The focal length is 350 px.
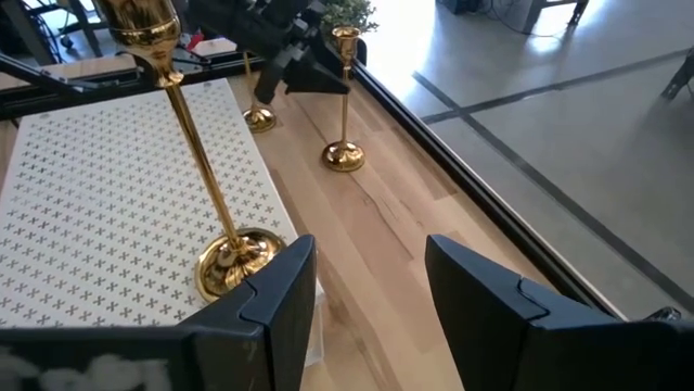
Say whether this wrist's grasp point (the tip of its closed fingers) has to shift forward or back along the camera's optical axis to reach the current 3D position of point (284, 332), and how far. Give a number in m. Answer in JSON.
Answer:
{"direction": "back", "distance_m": 0.040}

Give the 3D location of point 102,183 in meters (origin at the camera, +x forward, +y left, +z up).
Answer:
(0.306, 0.212, 0.011)

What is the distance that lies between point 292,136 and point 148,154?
0.276m

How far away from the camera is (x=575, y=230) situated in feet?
4.918

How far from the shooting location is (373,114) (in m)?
0.628

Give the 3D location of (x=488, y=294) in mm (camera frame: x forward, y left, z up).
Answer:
(71, -29, -20)

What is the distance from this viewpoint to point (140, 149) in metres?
0.338

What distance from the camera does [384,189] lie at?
1.650 feet

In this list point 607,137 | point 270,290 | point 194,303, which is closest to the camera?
point 270,290

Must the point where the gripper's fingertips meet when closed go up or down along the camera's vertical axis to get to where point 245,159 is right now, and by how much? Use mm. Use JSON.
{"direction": "up", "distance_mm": 53}

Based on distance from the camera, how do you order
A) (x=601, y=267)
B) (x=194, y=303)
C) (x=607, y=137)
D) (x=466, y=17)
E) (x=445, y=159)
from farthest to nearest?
(x=466, y=17)
(x=607, y=137)
(x=601, y=267)
(x=445, y=159)
(x=194, y=303)

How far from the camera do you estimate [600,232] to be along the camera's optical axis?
58.80 inches

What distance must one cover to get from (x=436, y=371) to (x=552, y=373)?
323 mm

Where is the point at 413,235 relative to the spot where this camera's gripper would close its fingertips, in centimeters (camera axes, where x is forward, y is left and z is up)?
(34.0, -7.5, -3.1)

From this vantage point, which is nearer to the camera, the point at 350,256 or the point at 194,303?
the point at 194,303

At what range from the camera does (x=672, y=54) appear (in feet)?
8.640

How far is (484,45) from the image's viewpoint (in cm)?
270.2

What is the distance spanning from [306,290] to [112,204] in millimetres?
274

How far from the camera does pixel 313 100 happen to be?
0.657 meters

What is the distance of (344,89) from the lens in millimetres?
435

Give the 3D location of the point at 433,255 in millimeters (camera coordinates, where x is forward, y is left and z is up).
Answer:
(100, -25, -17)

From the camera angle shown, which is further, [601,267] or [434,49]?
[434,49]

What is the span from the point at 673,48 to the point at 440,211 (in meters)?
3.439

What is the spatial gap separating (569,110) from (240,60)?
2.107m

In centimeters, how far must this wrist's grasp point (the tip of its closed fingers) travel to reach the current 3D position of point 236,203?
21.2

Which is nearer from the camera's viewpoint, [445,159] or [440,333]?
[440,333]

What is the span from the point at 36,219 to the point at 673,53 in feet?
12.364
